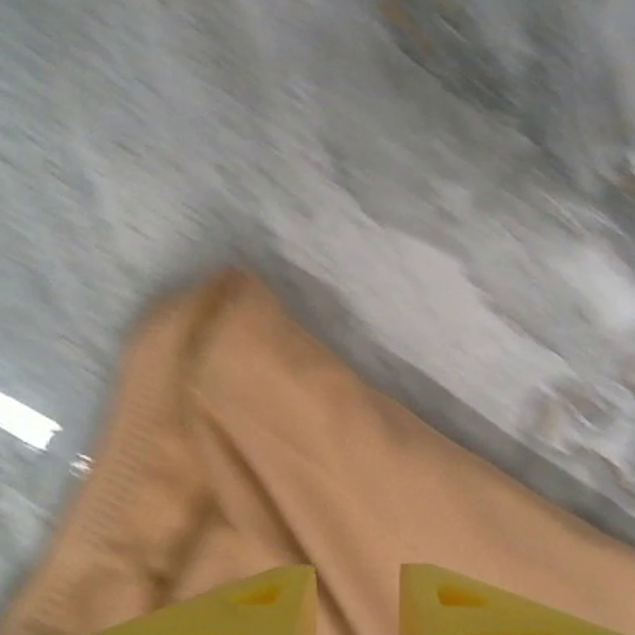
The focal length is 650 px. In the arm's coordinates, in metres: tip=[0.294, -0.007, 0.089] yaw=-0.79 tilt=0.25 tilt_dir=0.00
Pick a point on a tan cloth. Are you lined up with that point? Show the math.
Tan cloth: pixel (246, 459)
Where the gripper would land: (304, 416)
Offset right in the picture ~ -0.015 m
Offset up in the picture ~ -0.011 m
Picture right, in the arm's axes = (cos(yaw), sin(yaw)) = (cos(-0.79), sin(-0.79)) = (0.704, -0.710)
Picture up, in the arm's axes = (-sin(yaw), cos(yaw)) = (0.710, 0.704)
Move = offset right * picture right + offset up * picture up = -0.015 * (0.704, -0.710) + (-0.011) * (0.710, 0.704) = (-0.018, 0.003) m
Goal = tip + move = (0.294, -0.007) + (-0.018, 0.003) = (0.276, -0.004) m
Distance to move = sqrt((-0.018)**2 + 0.003**2) = 0.018 m
Lined up (within 0.02 m)? 0.018 < 0.02, so yes
